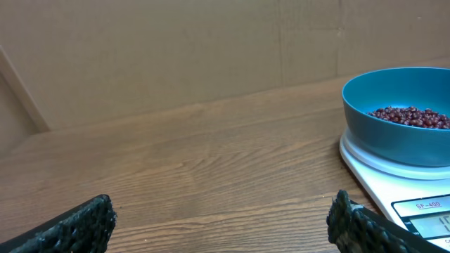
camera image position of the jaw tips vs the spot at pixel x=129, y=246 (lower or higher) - Higher.
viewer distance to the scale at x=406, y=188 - 26 centimetres.
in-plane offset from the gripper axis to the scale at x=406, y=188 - Right 21 centimetres; down 10 centimetres.
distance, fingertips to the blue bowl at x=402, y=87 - 37 centimetres.
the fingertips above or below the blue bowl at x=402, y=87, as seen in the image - Below.
